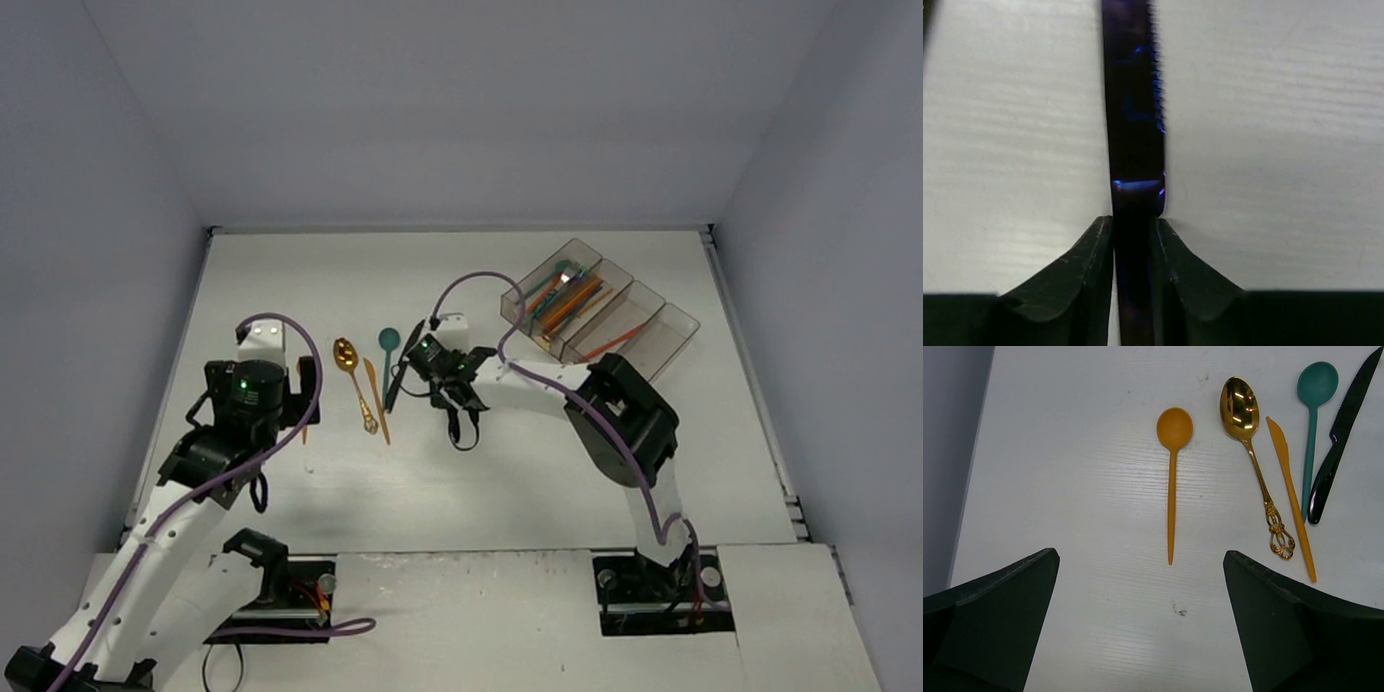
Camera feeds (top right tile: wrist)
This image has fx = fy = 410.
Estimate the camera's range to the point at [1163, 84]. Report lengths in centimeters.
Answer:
~13.9 centimeters.
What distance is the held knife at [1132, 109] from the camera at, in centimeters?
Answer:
~13.8 centimeters.
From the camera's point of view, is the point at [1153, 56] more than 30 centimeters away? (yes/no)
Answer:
No.
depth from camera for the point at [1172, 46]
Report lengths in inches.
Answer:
~5.4 inches.
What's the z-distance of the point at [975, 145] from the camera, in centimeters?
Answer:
~14.3 centimeters.
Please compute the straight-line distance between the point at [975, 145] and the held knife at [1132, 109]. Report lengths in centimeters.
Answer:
~5.8 centimeters.
